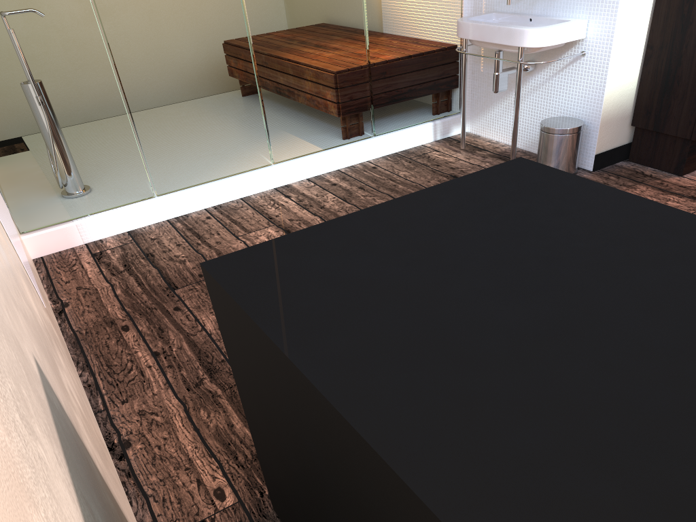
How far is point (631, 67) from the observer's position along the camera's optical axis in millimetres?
3068

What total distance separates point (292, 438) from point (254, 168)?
100 inches

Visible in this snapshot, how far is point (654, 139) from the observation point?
3.19 metres

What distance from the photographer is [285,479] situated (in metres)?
1.26

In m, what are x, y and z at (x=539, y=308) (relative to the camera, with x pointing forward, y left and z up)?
(0.89, -0.28, -0.04)

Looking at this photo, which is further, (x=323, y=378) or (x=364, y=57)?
(x=364, y=57)

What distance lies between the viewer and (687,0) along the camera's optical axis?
9.16 ft

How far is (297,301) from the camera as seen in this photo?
0.96 meters

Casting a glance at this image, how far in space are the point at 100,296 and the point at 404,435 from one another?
219cm

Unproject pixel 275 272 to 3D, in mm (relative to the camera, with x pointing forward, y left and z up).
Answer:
(1046, 126, 22)

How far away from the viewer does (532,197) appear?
4.00ft

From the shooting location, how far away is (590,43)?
302 cm

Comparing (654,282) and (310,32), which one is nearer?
(654,282)

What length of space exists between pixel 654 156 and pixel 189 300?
2528 mm

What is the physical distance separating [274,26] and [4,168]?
147 centimetres

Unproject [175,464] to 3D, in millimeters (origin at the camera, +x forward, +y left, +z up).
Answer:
(1752, 503, -522)

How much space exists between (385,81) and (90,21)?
163 centimetres

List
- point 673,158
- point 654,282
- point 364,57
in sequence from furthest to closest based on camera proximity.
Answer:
point 364,57, point 673,158, point 654,282

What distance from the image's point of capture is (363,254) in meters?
1.07

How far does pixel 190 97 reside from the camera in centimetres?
301

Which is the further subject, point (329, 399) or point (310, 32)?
point (310, 32)

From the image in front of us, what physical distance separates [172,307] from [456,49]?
2142mm

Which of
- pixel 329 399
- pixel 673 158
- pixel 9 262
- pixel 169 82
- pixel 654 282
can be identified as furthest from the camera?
pixel 673 158
